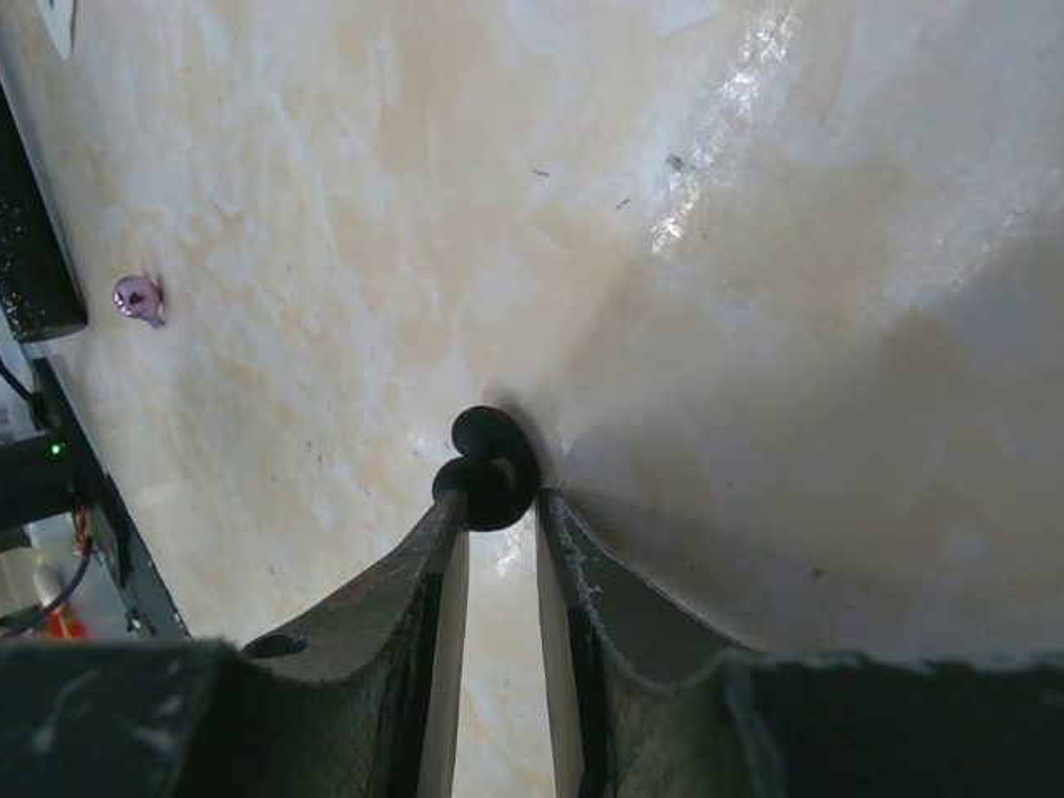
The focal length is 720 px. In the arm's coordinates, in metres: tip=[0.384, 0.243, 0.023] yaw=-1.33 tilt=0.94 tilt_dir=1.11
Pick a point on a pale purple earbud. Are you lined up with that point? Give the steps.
Pale purple earbud: at (133, 291)
Spot straight below the gripper: (505, 503)
Gap right in the picture ≈ -0.241 m
Gap up in the picture ≈ 0.013 m
Picture right, in the arm's axes = (cos(yaw), sin(yaw)) = (cos(-1.33), sin(-1.33)) = (0.238, -0.971)
Picture up, in the arm's axes = (-sin(yaw), cos(yaw)) = (0.971, 0.238)
Move = gap right * picture right + gap up * picture up = -0.241 * (0.238, -0.971) + 0.013 * (0.971, 0.238) = (-0.045, 0.237) m
New position = tip + move = (0.384, 0.243) + (-0.045, 0.237) = (0.339, 0.480) m
Length of the move = sqrt((-0.045)^2 + 0.237^2) = 0.241 m
Lined up (within 0.02 m)? 0.241 >= 0.02, so no
